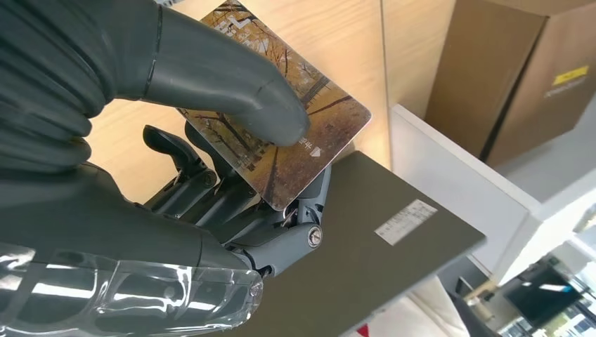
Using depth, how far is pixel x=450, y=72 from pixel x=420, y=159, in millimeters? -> approximately 134 mm
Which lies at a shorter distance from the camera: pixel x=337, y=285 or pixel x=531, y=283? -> pixel x=337, y=285
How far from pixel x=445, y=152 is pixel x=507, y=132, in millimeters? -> approximately 126 mm
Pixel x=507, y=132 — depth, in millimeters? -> approximately 438 mm
